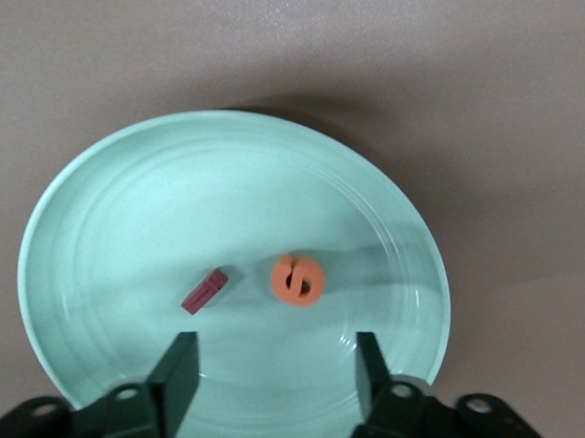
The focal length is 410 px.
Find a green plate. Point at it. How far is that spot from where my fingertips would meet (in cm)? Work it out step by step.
Where the fingertips would meet: at (276, 350), depth ≈ 16.4 cm
Green plate: at (120, 213), depth ≈ 18.5 cm
Forward = object depth − fingertip depth = 18.5 − 16.4 = 2.1 cm
Right of the fingertips ≈ -7.2 cm
Down from the fingertips ≈ -5.4 cm
Total distance = √(forward² + right² + down²) = √(2.1² + (-7.2)² + (-5.4)²) = 9.2 cm
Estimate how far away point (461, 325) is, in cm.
20.9
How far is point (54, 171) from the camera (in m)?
0.189
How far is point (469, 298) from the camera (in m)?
0.204
